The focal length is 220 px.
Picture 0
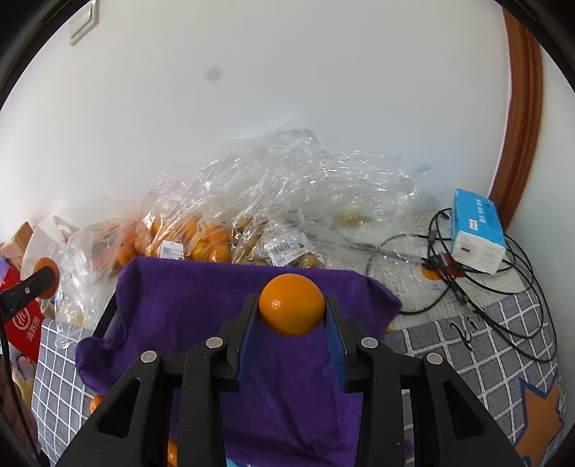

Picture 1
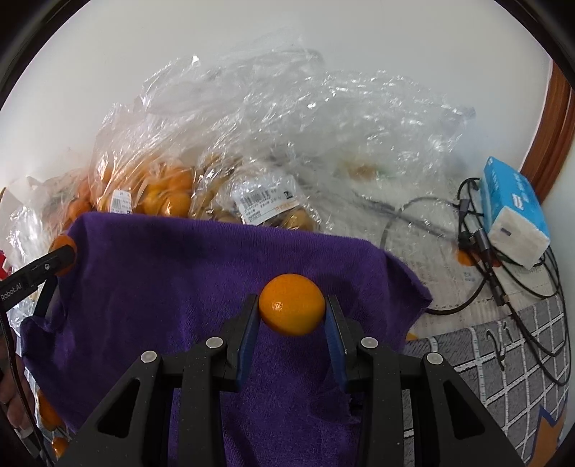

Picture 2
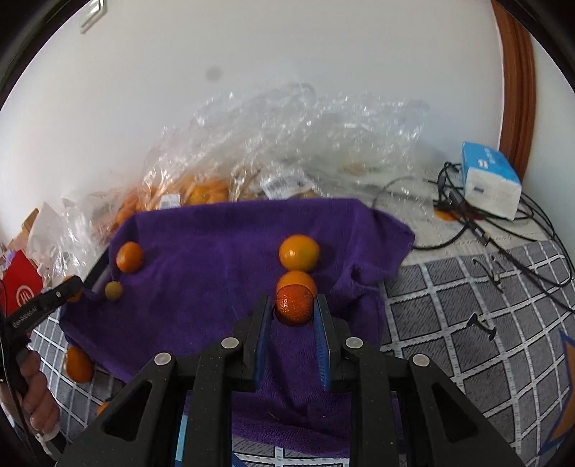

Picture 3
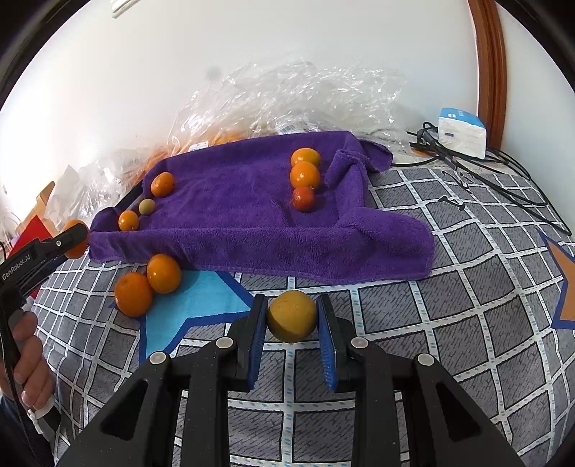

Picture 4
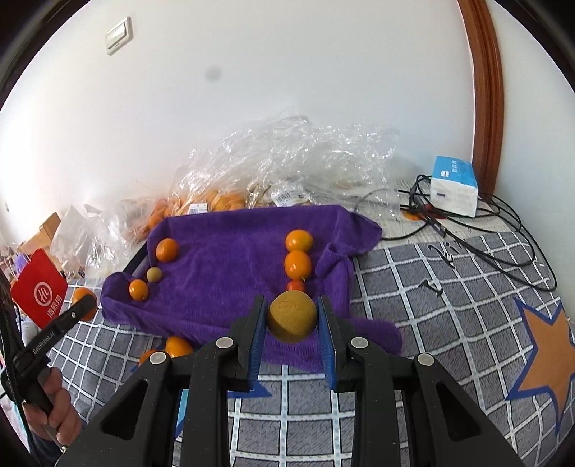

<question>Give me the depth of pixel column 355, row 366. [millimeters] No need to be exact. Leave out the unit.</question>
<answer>67</answer>
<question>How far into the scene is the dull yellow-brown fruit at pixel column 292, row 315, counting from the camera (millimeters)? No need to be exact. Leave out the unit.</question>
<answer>103</answer>
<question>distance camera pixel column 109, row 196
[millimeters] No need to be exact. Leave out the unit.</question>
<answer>504</answer>
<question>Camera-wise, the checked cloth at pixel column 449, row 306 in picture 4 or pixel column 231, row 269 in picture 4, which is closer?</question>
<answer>checked cloth at pixel column 449, row 306 in picture 4</answer>
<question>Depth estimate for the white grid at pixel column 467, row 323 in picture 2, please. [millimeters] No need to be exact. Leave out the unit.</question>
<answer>124</answer>
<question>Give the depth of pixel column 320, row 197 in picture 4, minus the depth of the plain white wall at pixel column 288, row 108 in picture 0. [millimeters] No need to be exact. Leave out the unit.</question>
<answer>66</answer>
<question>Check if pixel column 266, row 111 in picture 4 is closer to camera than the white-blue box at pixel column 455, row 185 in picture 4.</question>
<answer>no</answer>
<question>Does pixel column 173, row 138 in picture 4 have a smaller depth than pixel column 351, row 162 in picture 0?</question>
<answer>no</answer>
